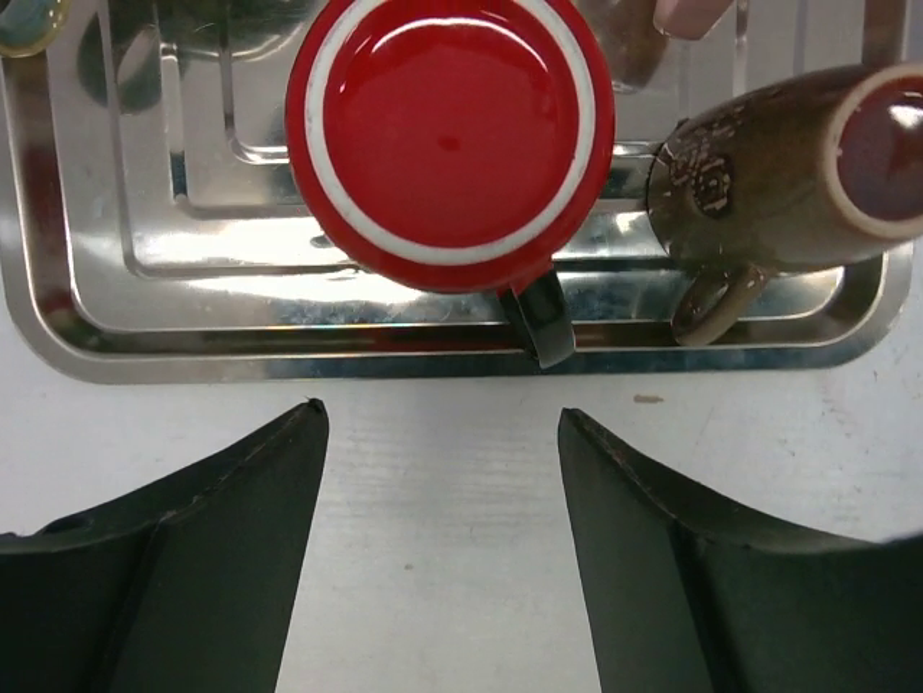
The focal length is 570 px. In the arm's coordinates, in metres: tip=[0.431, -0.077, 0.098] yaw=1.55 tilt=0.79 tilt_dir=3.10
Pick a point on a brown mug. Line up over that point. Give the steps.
Brown mug: at (796, 176)
Where the gripper would land: (443, 377)
Offset right in the image ≈ 0.091 m
Offset up in the image ≈ 0.064 m
Image right, in the arm's axes = (cos(yaw), sin(yaw)) = (cos(1.55), sin(1.55)) = (0.021, 1.000)
Image up, in the arm's axes = (-sin(yaw), cos(yaw)) = (-1.000, 0.021)
Move = offset right · image right + offset up · image up = 0.091 · (0.021, 1.000) + 0.064 · (-1.000, 0.021) = (-0.062, 0.092) m
New position = tip + move = (0.431, -0.077) + (-0.062, 0.092) = (0.369, 0.015) m
Distance to move = √((-0.062)² + 0.092²) = 0.111 m
Lined up to begin with (within 0.02 m)? 0.111 ≥ 0.02, so no
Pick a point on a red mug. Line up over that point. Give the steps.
Red mug: at (450, 123)
Where the gripper would land: (443, 377)
Offset right in the image ≈ 0.002 m
Offset up in the image ≈ 0.073 m
Image right, in the arm's axes = (cos(yaw), sin(yaw)) = (cos(1.55), sin(1.55)) = (0.021, 1.000)
Image up, in the arm's axes = (-sin(yaw), cos(yaw)) = (-1.000, 0.021)
Move = offset right · image right + offset up · image up = 0.002 · (0.021, 1.000) + 0.073 · (-1.000, 0.021) = (-0.073, 0.004) m
New position = tip + move = (0.431, -0.077) + (-0.073, 0.004) = (0.358, -0.073) m
Distance to move = √((-0.073)² + 0.004²) = 0.073 m
Lined up to begin with (within 0.02 m)? 0.073 ≥ 0.02, so no
